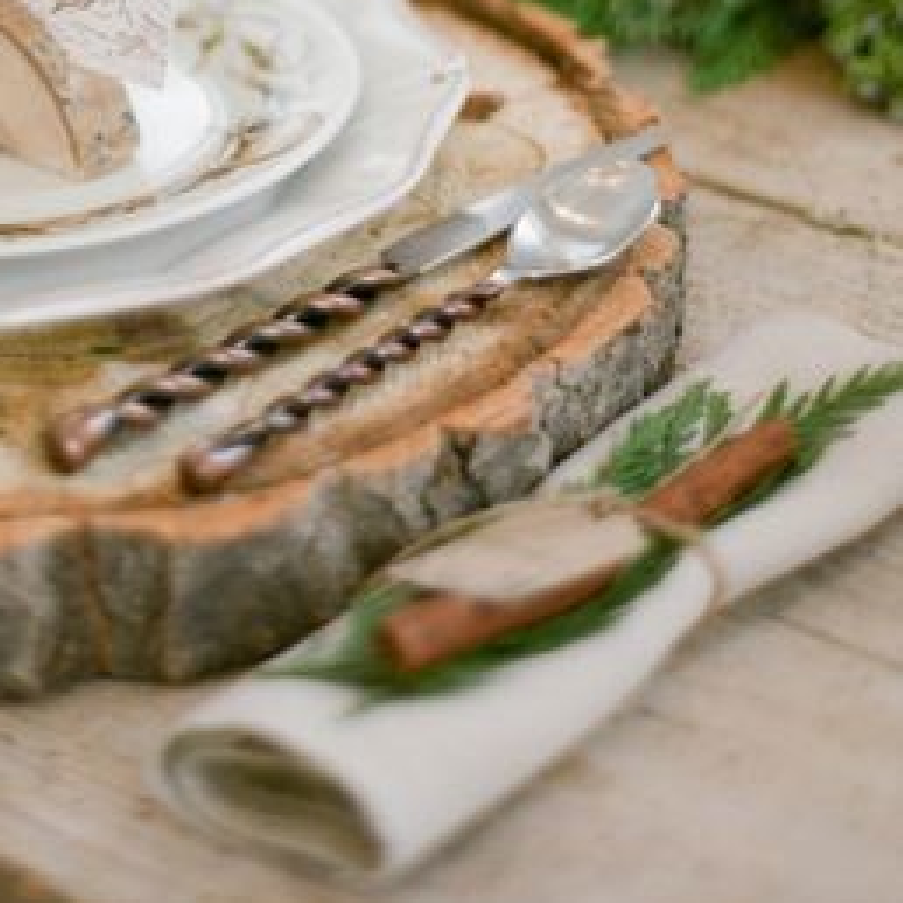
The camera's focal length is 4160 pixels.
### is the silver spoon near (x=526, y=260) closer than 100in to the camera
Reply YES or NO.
YES.

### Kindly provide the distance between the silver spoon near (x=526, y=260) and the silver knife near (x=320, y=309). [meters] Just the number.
0.063

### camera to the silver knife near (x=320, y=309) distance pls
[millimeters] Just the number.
1142

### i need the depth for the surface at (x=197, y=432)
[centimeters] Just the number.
111.0

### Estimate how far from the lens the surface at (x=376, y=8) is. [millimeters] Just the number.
1287

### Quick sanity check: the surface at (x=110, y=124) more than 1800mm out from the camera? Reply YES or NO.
NO.

